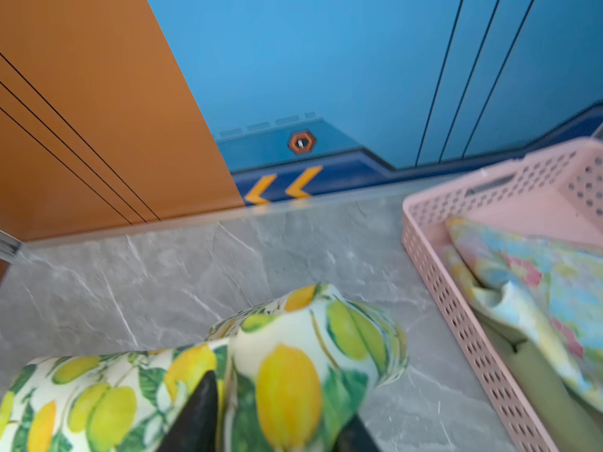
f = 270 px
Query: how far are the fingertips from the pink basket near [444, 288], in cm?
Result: 32 centimeters
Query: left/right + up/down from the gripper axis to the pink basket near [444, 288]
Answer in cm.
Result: Right by 22 centimeters, down by 12 centimeters
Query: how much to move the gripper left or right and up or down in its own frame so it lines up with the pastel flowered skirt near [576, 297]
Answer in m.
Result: Right by 0.36 meters, down by 0.11 meters
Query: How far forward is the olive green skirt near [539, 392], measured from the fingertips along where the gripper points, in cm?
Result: 9 centimeters
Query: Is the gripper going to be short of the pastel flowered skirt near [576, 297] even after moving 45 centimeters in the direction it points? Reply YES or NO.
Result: NO
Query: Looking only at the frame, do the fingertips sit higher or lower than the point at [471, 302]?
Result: Lower
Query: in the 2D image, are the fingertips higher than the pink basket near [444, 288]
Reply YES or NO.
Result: NO
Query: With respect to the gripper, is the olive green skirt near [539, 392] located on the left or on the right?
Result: Right
